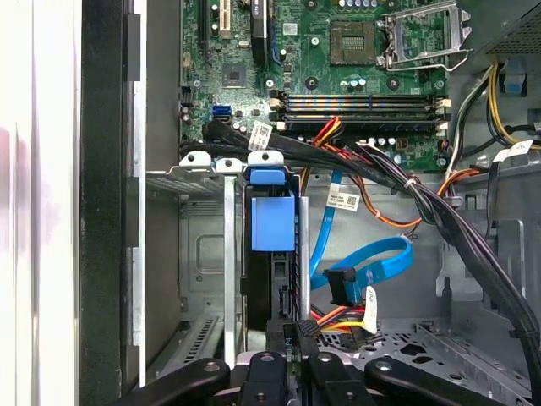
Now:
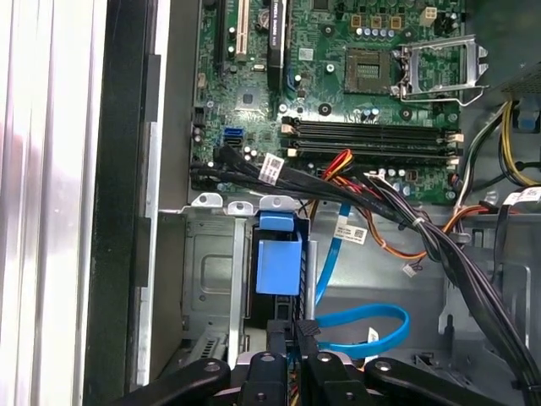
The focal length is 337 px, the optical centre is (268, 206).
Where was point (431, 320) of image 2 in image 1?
[429, 288]
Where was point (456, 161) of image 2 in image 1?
[445, 125]
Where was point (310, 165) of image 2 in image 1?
[300, 138]
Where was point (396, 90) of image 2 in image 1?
[381, 60]
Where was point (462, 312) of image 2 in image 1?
[459, 274]
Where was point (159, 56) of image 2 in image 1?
[138, 15]
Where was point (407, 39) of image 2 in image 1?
[391, 9]
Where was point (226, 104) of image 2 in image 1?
[213, 82]
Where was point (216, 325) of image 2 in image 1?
[215, 305]
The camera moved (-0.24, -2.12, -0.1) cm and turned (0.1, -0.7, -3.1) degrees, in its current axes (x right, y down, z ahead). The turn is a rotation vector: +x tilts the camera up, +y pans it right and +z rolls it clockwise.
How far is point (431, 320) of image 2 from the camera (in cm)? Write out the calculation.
In image 1: (429, 288)
Lens distortion: small
With the camera's turn undone = (429, 288) rotated by (-0.1, 0.7, 3.1) degrees = (429, 298)
Parallax in y = 298 - 320 = -22 px
Pixels from centre = 298 - 206 = 92 px
Depth = (focal length × move down - pixels from centre × move ahead) / parallax = (337 × (-2.12) - 92 × (-0.1)) / (-22) = (-714.44 - (-9.2)) / (-22) = -705.24 / (-22) = 32.1 cm
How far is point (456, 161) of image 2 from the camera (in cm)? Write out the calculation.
In image 1: (445, 125)
Lens distortion: small
With the camera's turn undone = (445, 125) rotated by (-0.1, 0.7, 3.1) degrees = (454, 135)
Parallax in y = 135 - 161 = -26 px
Pixels from centre = 135 - 206 = -71 px
Depth = (focal length × move down - pixels from centre × move ahead) / parallax = (337 × (-2.12) - (-71) × (-0.1)) / (-26) = (-714.44 - 7.1) / (-26) = -721.54 / (-26) = 27.8 cm
